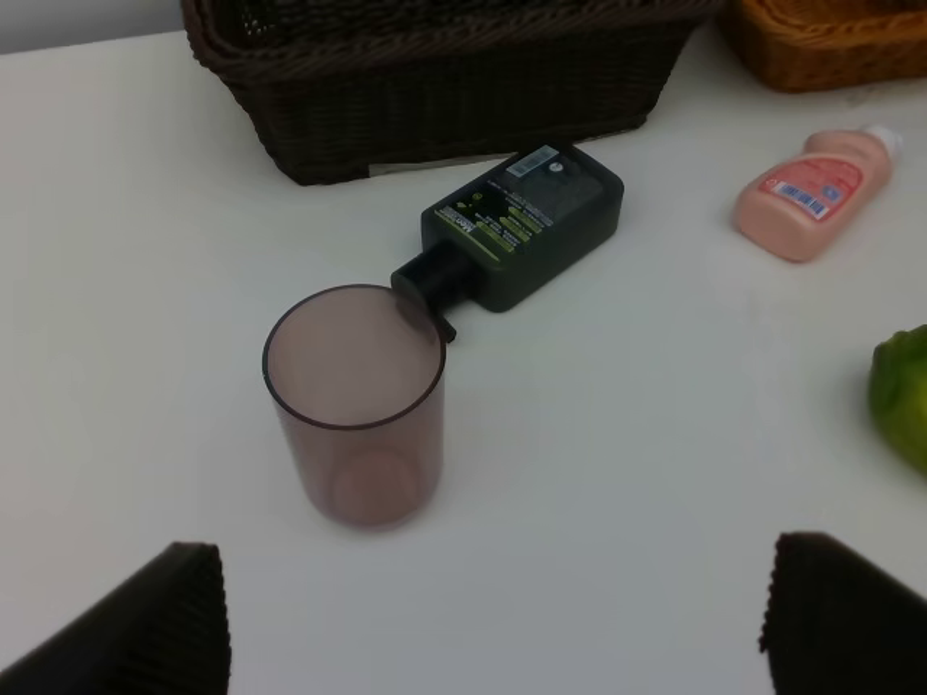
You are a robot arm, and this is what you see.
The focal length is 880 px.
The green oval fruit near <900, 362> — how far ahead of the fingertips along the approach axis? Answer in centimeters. approximately 26.2 centimeters
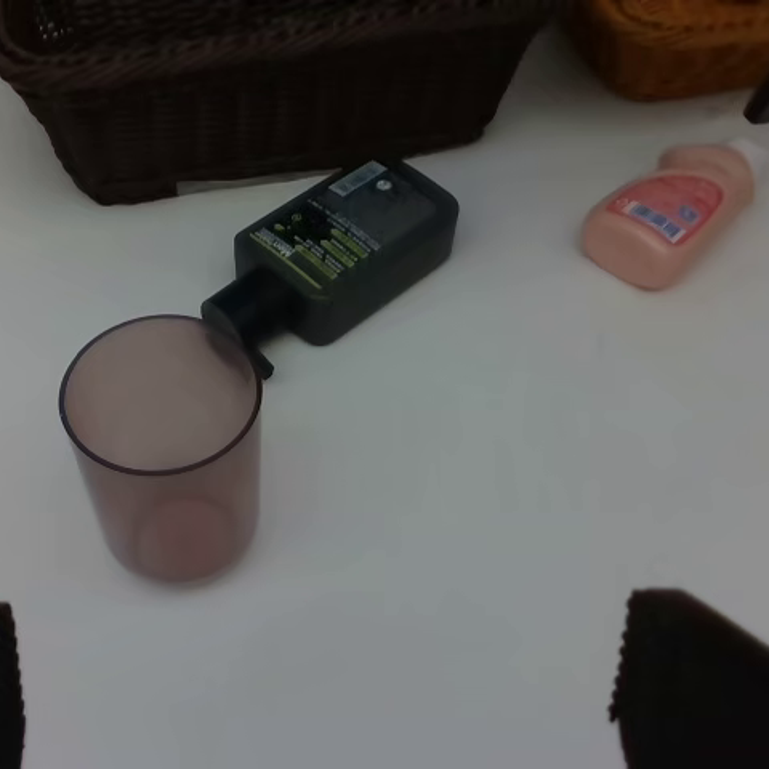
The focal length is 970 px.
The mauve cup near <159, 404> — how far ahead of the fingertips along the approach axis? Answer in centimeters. approximately 24.4 centimeters
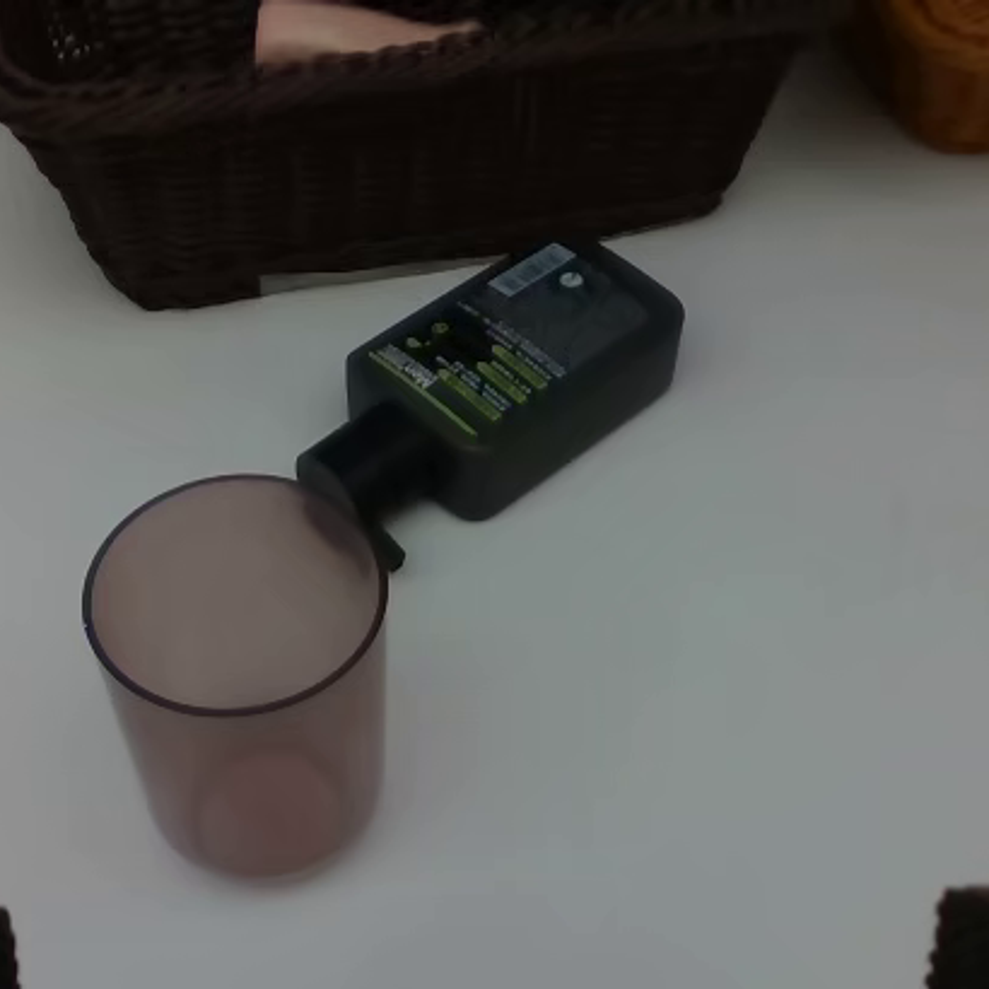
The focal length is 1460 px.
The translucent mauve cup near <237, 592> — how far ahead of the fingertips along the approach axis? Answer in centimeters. approximately 24.4 centimeters
